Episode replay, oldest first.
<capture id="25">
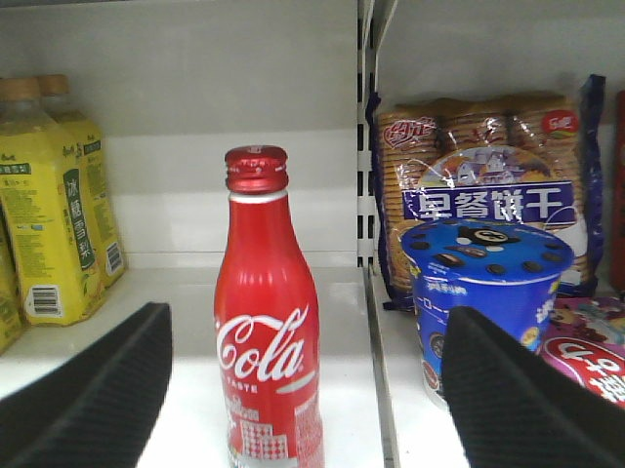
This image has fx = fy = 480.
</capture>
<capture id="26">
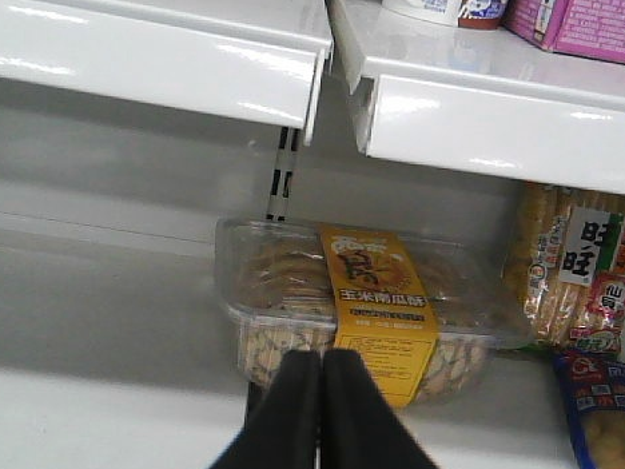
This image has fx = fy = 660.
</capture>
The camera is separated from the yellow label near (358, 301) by 47.6 centimeters.
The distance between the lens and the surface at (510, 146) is 23.3 centimeters.
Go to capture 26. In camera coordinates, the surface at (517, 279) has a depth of 61.4 centimeters.
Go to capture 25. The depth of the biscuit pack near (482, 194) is 40.4 centimeters.
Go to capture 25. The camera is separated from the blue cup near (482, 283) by 26.0 centimeters.
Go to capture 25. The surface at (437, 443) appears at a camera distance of 29.3 centimeters.
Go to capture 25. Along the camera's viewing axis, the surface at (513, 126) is 40.4 centimeters out.
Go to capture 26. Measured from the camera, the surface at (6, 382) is 48.1 centimeters away.
